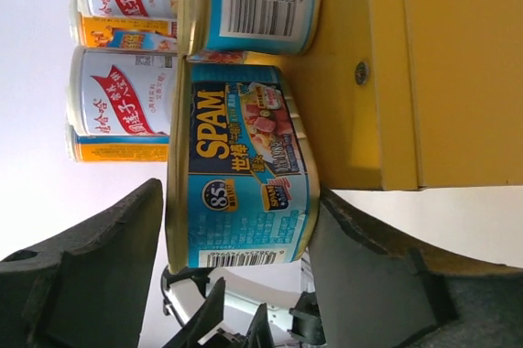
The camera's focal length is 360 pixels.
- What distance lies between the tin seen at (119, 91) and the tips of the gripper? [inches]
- 5.1 inches
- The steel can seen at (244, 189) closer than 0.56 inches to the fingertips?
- no
